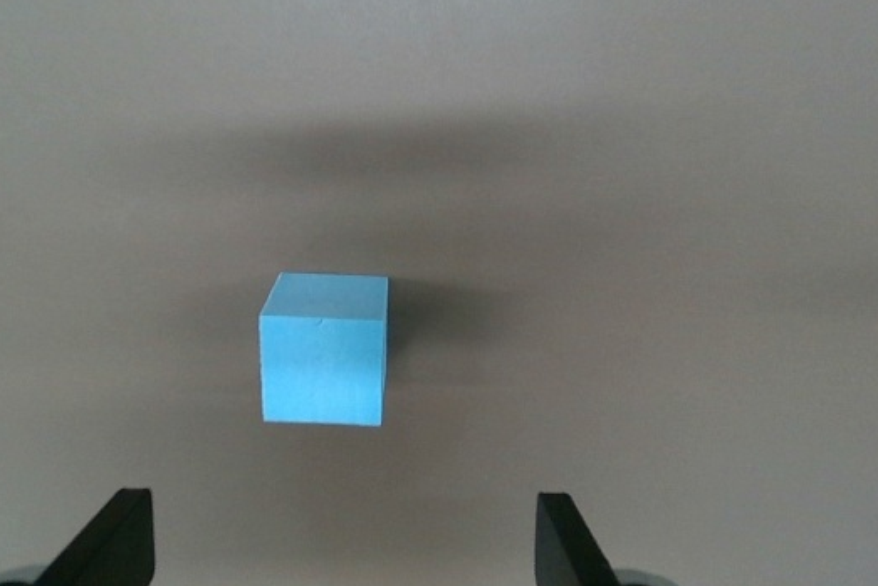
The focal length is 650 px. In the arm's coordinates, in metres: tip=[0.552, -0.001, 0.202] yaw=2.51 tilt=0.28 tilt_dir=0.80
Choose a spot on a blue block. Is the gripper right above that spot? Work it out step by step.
Blue block: pixel (321, 319)
Spot straight below the gripper: (382, 236)
Gap right in the picture ≈ -0.027 m
Gap up in the picture ≈ -0.019 m
Picture right, in the arm's axes = (cos(yaw), sin(yaw)) = (cos(2.51), sin(2.51)) = (-0.807, 0.590)
Picture up, in the arm's axes = (-sin(yaw), cos(yaw)) = (-0.590, -0.807)
Move = gap right · picture right + gap up · picture up = -0.027 · (-0.807, 0.590) + (-0.019) · (-0.590, -0.807) = (0.033, -0.001) m
Goal = tip + move = (0.552, -0.001) + (0.033, -0.001) = (0.585, -0.002) m
Distance to move = √(0.033² + (-0.001)²) = 0.033 m
Lined up (within 0.02 m)? 0.033 ≥ 0.02, so no
